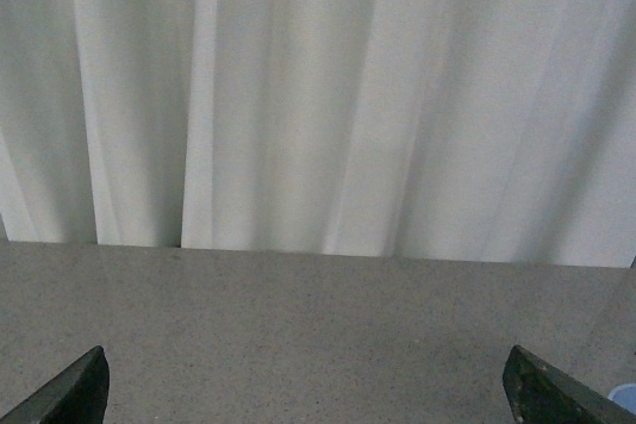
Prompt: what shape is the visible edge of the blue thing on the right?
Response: curved, like part of a circle

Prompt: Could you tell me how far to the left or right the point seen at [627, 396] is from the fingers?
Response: right: 26.5 centimetres

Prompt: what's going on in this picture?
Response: a mostly bare grey speckled surface with a pale curtain behind it, two dark gripper fingers at the bottom corners and a bit of something blue at the right edge.

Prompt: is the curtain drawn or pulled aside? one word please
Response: drawn

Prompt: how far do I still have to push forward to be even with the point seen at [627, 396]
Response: 17.4 centimetres

